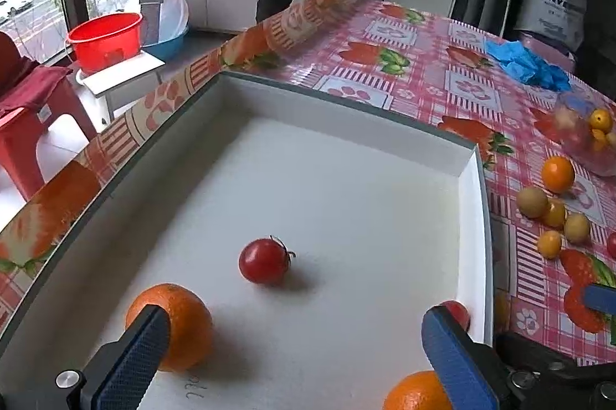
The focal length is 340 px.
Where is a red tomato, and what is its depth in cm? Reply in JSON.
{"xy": [263, 260], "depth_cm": 16.1}
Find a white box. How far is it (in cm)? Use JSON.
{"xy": [478, 189], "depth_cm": 19.5}
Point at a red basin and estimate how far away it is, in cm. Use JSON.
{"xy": [107, 41], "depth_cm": 104.3}
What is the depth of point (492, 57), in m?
0.46
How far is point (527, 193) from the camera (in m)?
0.22
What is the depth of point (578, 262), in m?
0.20
